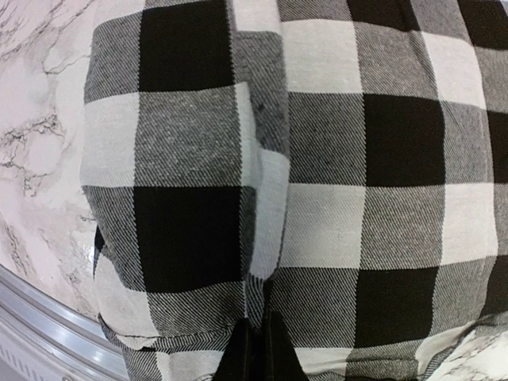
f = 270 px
[request] Is the gap between the fingertips and the cloth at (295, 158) smaller than 36 mm?
[reply] No.
